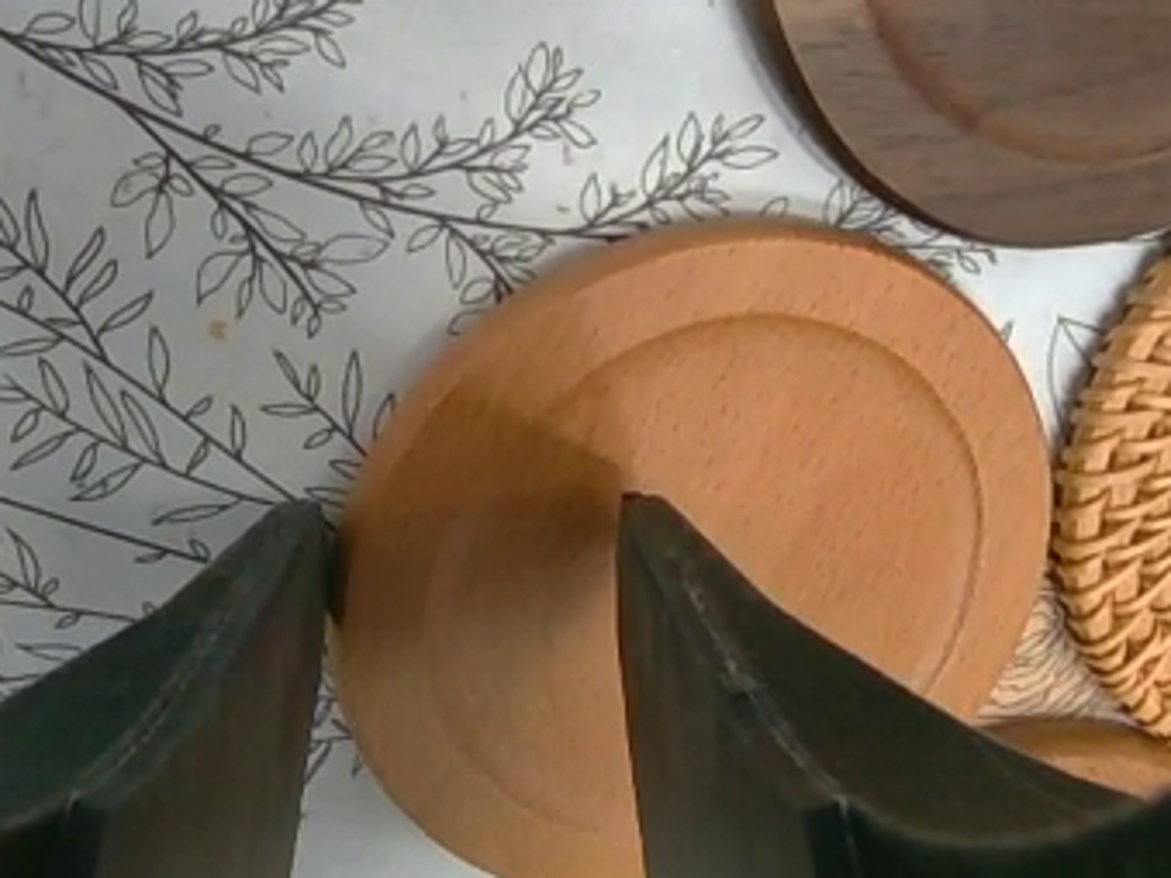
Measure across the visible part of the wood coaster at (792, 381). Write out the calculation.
Real span ~ 8.7 cm
Edge pixels: (351, 718), (1009, 358)
Span in the image = sqrt((1009 - 351)**2 + (718 - 358)**2) = 750 px
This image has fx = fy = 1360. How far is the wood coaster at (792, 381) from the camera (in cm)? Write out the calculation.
Depth = focal length * real span / span in the image = 1360 * 8.7 / 750 = 15.8 cm
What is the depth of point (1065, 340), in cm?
16.8
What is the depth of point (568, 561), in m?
0.154
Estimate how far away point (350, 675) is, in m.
0.154
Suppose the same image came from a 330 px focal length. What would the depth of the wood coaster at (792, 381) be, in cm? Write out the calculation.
Depth = focal length * real span / span in the image = 330 * 8.7 / 750 = 3.8 cm
